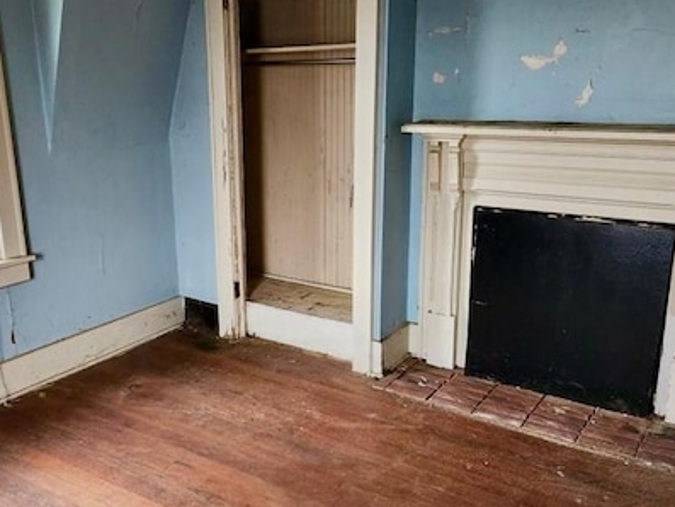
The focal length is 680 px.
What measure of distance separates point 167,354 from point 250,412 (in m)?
0.88

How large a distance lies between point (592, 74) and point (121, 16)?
7.43 ft

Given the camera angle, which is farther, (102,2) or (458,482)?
(102,2)

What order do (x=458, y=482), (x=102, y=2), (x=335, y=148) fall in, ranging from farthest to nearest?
(x=335, y=148)
(x=102, y=2)
(x=458, y=482)

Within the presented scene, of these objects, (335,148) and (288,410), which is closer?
(288,410)

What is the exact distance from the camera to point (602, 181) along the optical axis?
3142 millimetres

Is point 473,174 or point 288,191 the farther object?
point 288,191

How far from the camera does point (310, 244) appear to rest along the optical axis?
447 centimetres

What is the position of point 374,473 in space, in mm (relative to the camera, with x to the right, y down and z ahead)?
(149, 897, 2773)

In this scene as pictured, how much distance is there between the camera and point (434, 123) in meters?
3.42

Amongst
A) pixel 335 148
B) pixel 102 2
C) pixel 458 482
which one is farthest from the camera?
pixel 335 148

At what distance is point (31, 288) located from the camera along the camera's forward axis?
3.36 meters

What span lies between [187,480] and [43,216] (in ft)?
5.17

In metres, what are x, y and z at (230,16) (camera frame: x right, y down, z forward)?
(-0.58, -1.28, 3.66)

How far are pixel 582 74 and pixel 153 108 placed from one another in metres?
2.29

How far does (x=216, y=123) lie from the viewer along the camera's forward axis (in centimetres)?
383

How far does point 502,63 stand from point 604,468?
72.8 inches

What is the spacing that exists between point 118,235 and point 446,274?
1.85m

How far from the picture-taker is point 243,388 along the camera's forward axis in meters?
3.49

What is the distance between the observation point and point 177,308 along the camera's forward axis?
428 centimetres

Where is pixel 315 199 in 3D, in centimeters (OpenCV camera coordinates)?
(-15, -34, 437)

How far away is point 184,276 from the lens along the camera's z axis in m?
4.27

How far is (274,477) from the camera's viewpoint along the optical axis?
8.97ft
